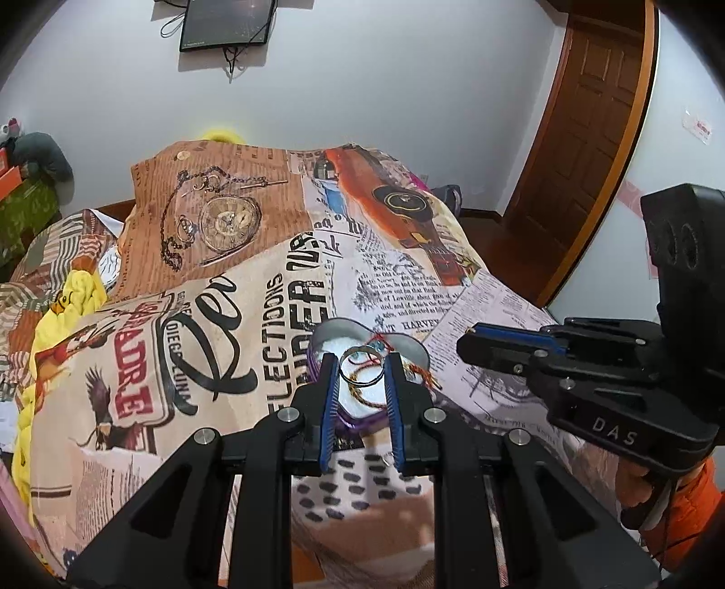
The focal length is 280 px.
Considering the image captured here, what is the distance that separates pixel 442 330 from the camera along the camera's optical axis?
29.8 centimetres

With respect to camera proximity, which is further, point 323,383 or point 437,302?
point 437,302

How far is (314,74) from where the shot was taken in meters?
1.014

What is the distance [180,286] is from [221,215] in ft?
0.547

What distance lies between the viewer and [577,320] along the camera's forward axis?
0.138 meters

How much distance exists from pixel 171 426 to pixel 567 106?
2.369 metres

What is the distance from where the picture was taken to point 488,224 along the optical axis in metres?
2.048

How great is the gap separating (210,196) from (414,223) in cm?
46.2

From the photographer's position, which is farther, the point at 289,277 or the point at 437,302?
the point at 437,302

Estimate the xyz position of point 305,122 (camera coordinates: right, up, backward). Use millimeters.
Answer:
(-288, 846, -1185)

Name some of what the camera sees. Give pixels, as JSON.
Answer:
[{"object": "silver ring", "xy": [362, 366]}]

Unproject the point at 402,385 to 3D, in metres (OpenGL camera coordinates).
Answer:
(0.014, -0.034, -0.096)

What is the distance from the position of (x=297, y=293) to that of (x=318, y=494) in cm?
19.9

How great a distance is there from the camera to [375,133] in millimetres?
1355

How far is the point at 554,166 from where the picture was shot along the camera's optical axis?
149.0 centimetres

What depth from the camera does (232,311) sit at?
0.932 ft

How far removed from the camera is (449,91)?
1.269 meters

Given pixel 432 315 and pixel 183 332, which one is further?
pixel 432 315
